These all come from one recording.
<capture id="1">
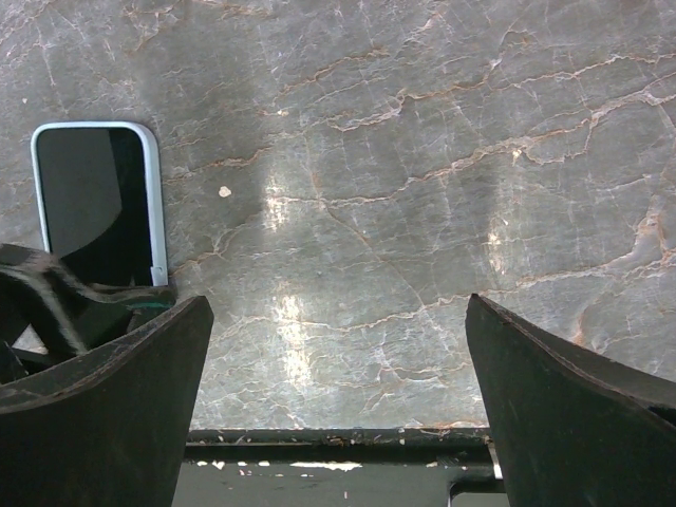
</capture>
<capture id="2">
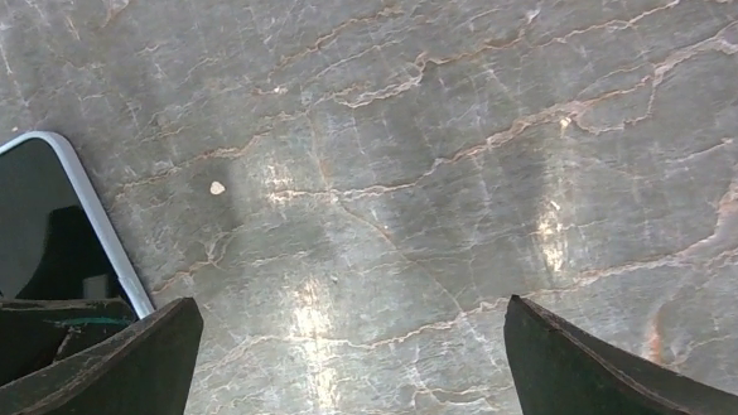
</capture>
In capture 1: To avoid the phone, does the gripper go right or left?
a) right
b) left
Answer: a
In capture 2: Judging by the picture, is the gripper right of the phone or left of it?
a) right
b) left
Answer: a
